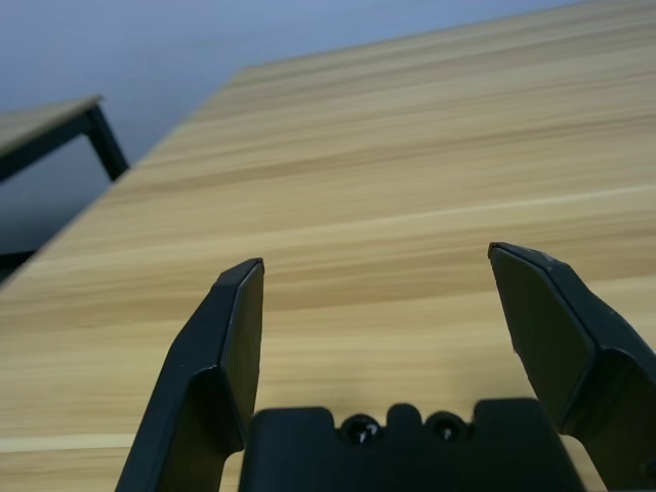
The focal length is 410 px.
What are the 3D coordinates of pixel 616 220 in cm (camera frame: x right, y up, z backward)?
(18.5, 1.7, -25.8)

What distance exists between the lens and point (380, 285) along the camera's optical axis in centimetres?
25.4

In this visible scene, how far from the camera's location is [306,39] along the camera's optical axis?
808mm

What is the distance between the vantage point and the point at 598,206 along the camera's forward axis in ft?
0.894

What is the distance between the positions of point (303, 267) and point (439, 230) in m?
0.099

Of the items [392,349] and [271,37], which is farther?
[271,37]

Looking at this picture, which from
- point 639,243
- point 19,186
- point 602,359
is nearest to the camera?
point 602,359

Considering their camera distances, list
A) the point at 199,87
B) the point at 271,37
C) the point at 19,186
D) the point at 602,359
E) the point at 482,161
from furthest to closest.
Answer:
the point at 19,186 → the point at 199,87 → the point at 271,37 → the point at 482,161 → the point at 602,359

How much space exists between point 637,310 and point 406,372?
0.395 ft

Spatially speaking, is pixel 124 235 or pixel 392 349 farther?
pixel 124 235

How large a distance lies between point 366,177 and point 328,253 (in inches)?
4.24

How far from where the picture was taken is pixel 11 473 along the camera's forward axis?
194mm

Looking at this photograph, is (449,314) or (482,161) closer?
(449,314)

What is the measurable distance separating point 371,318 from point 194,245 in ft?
0.569

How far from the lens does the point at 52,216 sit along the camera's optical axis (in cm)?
129.7

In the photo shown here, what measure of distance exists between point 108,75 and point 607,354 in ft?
3.724

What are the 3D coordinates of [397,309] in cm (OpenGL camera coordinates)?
(4.0, -3.6, -23.5)

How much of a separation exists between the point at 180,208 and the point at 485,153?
0.289m

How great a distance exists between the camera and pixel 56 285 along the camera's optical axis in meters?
0.326

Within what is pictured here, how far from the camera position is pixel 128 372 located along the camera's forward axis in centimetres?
23.2

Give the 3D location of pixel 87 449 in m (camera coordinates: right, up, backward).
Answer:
(-0.118, -0.099, -0.195)

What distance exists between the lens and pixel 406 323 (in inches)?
8.86

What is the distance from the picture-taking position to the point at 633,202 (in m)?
0.268
